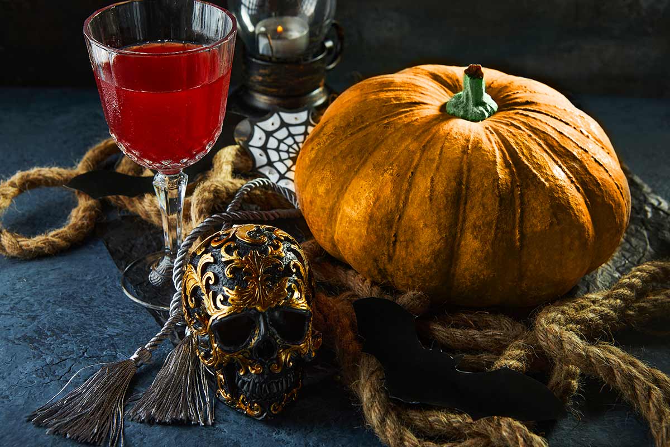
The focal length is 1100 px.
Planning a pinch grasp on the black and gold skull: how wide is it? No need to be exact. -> 65 mm
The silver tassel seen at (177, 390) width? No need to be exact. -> 37 mm
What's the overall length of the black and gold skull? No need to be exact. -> 101 mm
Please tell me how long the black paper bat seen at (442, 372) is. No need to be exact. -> 117 mm
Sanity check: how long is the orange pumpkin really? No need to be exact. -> 193 mm
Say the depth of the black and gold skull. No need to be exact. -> 570 mm
